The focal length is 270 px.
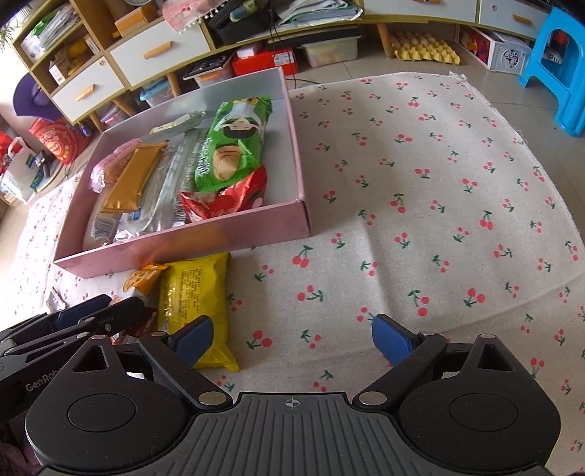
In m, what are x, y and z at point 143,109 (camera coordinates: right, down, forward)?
(-0.688, -0.655, 0.991)

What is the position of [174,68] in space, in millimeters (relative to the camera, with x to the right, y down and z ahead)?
(-443, -684, 776)

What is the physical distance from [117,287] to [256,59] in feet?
3.050

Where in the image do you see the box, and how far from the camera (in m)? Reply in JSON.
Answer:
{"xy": [183, 245], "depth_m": 0.192}

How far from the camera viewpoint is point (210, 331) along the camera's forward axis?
0.121 metres

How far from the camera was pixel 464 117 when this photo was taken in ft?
0.714

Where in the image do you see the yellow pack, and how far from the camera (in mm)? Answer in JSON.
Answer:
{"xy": [194, 300], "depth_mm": 171}

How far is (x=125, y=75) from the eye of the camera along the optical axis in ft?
2.423

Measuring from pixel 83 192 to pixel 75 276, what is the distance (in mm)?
97

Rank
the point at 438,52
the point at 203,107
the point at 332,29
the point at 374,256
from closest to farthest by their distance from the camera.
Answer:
the point at 374,256 → the point at 203,107 → the point at 332,29 → the point at 438,52

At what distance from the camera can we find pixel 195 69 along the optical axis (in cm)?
82.7

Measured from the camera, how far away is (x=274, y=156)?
243 millimetres

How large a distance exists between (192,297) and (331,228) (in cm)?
11.0

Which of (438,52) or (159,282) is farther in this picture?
(438,52)

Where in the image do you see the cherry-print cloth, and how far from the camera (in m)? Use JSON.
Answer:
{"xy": [421, 183], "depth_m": 0.202}

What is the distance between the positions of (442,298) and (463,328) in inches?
1.03

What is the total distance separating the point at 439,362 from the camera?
77 millimetres

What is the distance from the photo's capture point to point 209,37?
0.693m

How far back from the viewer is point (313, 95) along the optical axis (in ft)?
0.911

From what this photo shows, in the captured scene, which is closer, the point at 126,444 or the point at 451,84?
the point at 126,444
